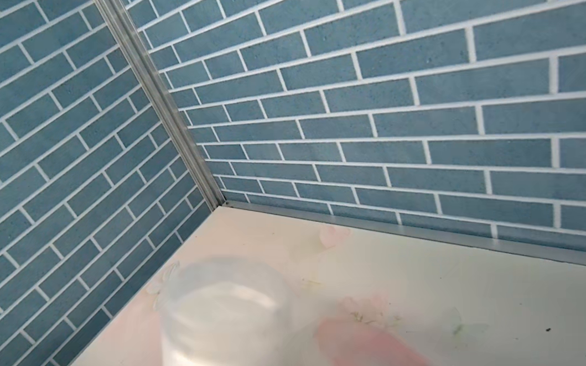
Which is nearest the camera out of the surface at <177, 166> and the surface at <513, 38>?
The surface at <513, 38>
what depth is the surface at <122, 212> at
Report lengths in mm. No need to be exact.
716 mm
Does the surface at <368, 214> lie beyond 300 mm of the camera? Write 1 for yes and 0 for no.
1
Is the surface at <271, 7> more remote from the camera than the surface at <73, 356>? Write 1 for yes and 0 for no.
0
